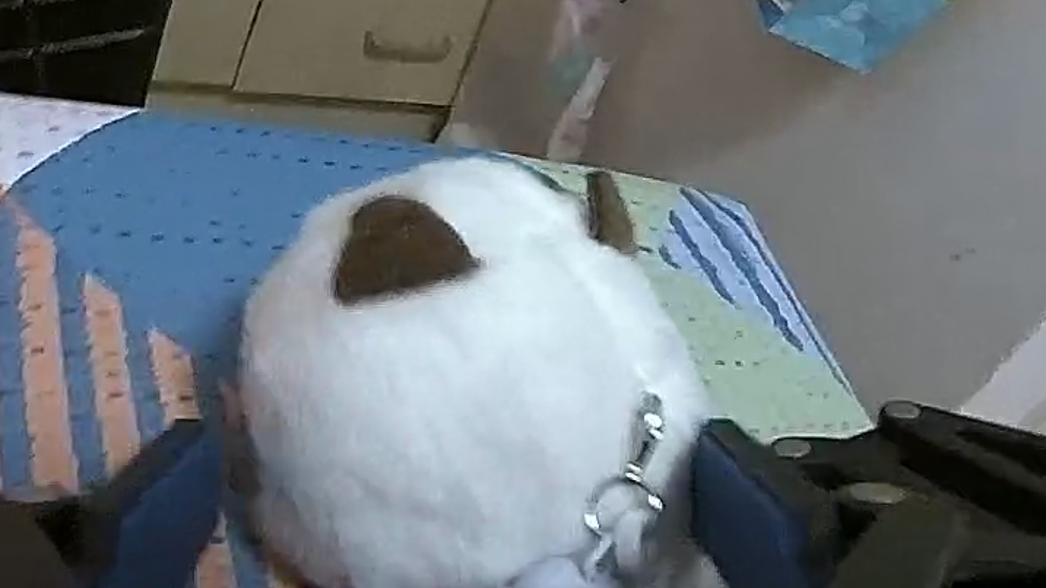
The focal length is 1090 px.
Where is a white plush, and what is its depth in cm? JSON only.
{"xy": [436, 435], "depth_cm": 13.7}
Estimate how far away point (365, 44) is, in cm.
114.2
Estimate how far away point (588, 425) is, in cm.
13.8
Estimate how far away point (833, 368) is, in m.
0.284
